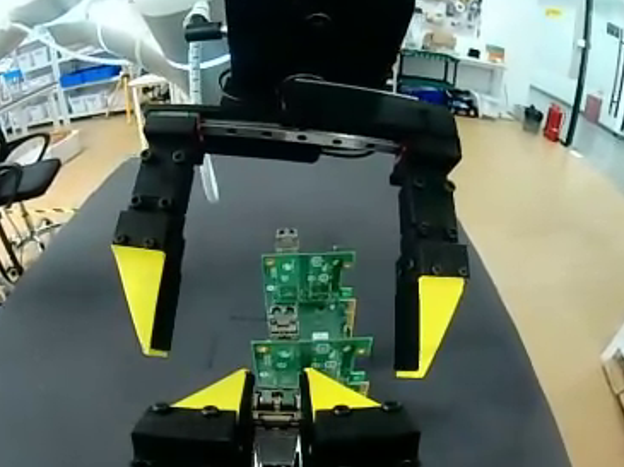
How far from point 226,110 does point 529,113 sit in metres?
4.588

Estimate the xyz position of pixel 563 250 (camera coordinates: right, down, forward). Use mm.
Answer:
(1461, 86, 1729)

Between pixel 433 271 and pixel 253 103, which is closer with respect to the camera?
pixel 433 271

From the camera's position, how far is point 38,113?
362.8 cm

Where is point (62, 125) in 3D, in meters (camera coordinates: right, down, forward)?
(-3.232, -1.451, 3.761)

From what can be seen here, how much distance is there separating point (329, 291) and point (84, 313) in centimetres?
32.1

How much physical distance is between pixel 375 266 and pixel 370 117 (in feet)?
1.117

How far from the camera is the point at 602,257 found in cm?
167.2

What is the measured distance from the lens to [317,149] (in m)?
0.156

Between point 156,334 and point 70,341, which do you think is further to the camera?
point 70,341

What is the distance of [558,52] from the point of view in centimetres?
322.4

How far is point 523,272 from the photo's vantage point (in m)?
1.577

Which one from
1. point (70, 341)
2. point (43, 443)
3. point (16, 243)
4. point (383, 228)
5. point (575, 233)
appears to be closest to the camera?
point (43, 443)

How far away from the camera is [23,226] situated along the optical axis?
5.710 feet

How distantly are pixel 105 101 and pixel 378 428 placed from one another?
4.902 meters

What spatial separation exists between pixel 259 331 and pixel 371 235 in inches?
9.06

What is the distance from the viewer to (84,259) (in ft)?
1.533

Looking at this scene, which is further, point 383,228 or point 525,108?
point 525,108

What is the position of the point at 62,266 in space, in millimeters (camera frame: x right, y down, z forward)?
(-378, 47, 454)

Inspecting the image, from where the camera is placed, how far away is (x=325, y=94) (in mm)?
139

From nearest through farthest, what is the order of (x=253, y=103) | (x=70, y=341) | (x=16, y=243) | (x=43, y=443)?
(x=253, y=103), (x=43, y=443), (x=70, y=341), (x=16, y=243)

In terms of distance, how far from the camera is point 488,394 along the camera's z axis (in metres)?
0.298

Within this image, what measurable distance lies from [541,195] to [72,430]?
9.194ft
